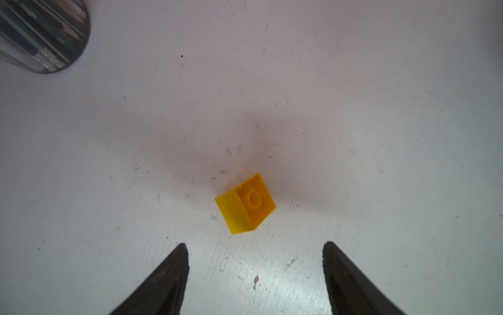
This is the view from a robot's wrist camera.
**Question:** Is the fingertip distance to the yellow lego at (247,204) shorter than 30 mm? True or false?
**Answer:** false

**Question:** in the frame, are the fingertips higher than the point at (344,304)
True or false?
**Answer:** true

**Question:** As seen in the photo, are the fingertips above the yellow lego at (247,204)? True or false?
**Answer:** false

